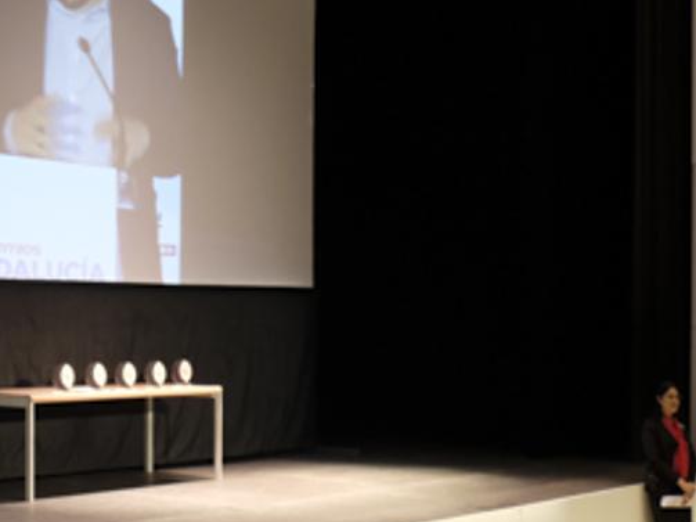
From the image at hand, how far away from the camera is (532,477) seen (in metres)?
8.66

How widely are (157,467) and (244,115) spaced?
8.85 ft

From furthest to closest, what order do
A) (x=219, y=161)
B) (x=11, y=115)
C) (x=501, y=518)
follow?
(x=219, y=161)
(x=11, y=115)
(x=501, y=518)

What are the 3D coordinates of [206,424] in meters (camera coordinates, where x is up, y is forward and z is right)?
(-1.23, 9.83, -1.06)

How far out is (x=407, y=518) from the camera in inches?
263

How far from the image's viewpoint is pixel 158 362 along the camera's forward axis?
937cm

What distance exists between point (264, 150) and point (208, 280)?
118cm

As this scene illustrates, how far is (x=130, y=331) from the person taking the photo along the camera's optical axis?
9.25m

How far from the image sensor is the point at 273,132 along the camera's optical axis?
10.2 metres

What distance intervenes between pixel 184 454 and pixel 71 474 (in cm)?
105

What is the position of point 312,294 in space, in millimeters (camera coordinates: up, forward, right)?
(-276, 10687, -293)

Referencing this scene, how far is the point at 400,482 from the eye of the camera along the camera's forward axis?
8.34 metres

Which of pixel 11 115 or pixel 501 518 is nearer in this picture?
pixel 501 518

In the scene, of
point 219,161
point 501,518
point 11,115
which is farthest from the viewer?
point 219,161

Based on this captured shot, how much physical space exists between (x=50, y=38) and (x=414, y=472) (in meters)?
3.74

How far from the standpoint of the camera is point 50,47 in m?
8.46

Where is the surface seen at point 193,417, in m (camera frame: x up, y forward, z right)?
(-1.17, 9.78, -1.16)

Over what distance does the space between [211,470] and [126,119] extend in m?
2.50

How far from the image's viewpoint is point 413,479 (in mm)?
8498

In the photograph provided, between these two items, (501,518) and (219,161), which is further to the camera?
(219,161)

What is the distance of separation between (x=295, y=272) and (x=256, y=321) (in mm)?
508

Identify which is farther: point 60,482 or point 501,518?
point 60,482

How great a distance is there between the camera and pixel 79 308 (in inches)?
351
